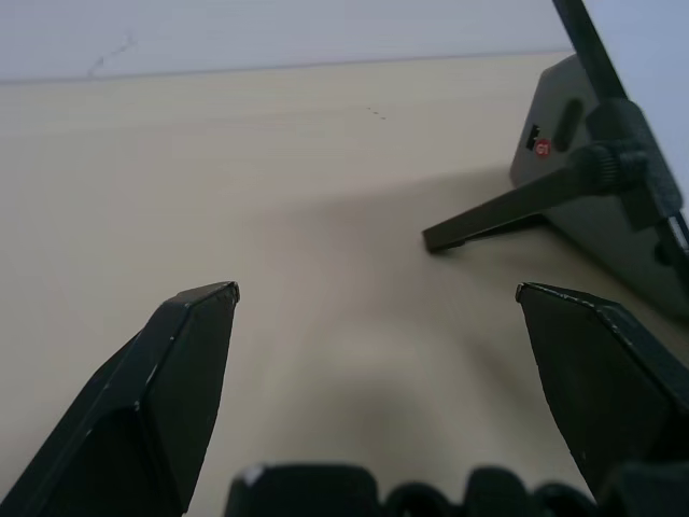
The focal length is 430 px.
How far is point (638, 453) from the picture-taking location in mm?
63

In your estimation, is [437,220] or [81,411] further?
[437,220]

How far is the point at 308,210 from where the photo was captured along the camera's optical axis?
0.22 m

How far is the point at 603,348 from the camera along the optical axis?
71mm

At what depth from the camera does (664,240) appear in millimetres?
103

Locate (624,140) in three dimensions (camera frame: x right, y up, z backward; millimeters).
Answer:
(68, 29, -100)

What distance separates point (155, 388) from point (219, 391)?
26mm

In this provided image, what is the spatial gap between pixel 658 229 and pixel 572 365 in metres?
0.05

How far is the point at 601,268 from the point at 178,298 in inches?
7.38

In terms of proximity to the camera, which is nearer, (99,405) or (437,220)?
(99,405)

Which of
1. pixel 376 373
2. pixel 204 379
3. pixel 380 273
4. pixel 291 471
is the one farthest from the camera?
pixel 380 273

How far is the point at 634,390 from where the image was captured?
0.06 m

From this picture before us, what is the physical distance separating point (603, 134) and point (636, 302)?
0.340 feet

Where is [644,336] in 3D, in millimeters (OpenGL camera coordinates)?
(50, -12, -69)

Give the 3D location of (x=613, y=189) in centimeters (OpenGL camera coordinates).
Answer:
(6.6, 1.8, -10.2)

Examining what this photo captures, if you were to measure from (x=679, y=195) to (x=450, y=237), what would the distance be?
8.8 cm

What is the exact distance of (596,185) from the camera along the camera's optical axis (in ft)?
0.33

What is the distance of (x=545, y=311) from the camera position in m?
0.09

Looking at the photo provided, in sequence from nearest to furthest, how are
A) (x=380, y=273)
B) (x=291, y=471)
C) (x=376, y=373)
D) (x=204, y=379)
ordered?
(x=291, y=471), (x=204, y=379), (x=376, y=373), (x=380, y=273)

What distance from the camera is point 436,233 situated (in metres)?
0.19

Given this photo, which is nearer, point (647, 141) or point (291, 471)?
point (291, 471)

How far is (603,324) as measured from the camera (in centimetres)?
7.2

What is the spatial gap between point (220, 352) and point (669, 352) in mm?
81
